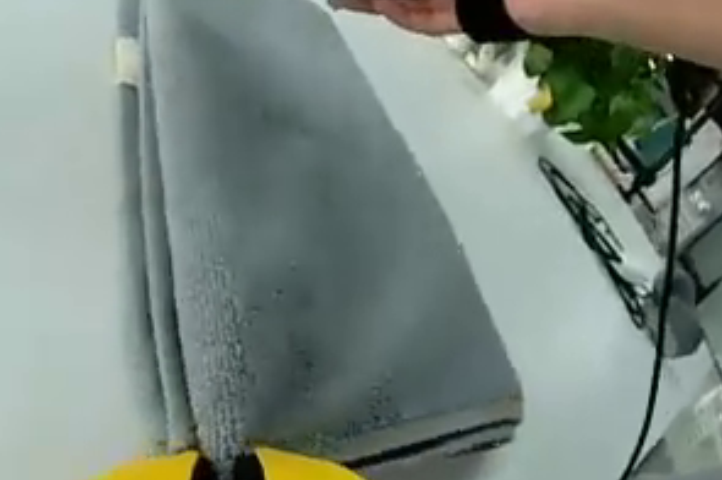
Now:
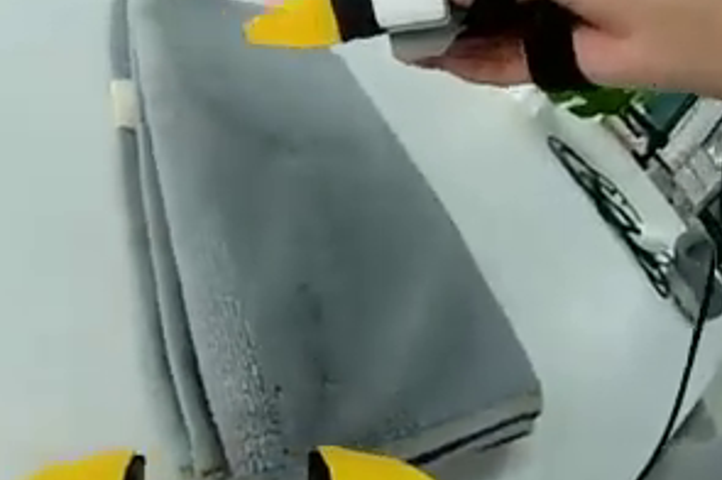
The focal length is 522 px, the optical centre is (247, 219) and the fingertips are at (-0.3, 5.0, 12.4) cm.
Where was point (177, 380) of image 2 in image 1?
[159, 352]
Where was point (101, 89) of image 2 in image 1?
[106, 46]
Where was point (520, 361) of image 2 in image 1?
[503, 365]
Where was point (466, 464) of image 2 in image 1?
[439, 466]
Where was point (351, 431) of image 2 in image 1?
[328, 420]
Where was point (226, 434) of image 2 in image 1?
[201, 413]
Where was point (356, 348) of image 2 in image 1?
[341, 336]
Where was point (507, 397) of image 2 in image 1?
[489, 401]
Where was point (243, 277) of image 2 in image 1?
[234, 250]
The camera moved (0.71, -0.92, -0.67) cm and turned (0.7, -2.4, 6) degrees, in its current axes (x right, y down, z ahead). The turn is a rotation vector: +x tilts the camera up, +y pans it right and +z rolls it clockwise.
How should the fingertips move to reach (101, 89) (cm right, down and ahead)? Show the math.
In image 1: (106, 46)
Lens distortion: too large to triangulate
Depth by eye ≈ 26.4 cm
Right of the camera ≈ -7.7 cm
Down from the camera ≈ -6.9 cm
Offset = (right, down, depth) − fingertips = (-7.7, -6.9, 26.4) − (-0.3, 5.0, 12.4) = (-7.4, -11.9, 14.0) cm
Between the fingers? no
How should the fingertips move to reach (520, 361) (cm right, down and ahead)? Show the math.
In image 1: (503, 365)
Lens distortion: significant, but it mostly cancels in the depth
Corrected for the turn = (503, 365) rotated by (-0.7, 2.4, -6) degrees = (546, 346)
Parallax in x = 546 − 520 = 26 px
Pixels from centre = 546 − 247 = 299 px
Depth = (focal length × move right − pixels from centre × move ahead) ÷ parallax = (522 × 0.71 − 299 × (-0.67)) ÷ 26 = (370.62 − (-200.33)) ÷ 26 = 570.95 ÷ 26 = 22.0 cm
Right of the camera ≈ 13.2 cm
Down from the camera ≈ 6.8 cm
Offset = (right, down, depth) − fingertips = (13.2, 6.8, 22.0) − (-0.3, 5.0, 12.4) = (13.5, 1.8, 9.6) cm
Between the fingers? no
